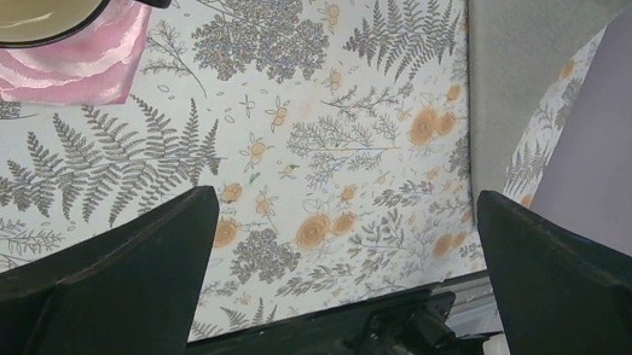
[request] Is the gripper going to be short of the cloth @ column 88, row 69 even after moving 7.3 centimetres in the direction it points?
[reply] yep
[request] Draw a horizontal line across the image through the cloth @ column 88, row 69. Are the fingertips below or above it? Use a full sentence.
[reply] The fingertips appear below the cloth @ column 88, row 69 in the image.
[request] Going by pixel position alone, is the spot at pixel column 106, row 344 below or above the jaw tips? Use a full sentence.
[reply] In the picture, the spot at pixel column 106, row 344 is below the jaw tips.
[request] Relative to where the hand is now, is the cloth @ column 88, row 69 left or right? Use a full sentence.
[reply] For alignment with the cloth @ column 88, row 69, the direction of travel is left.
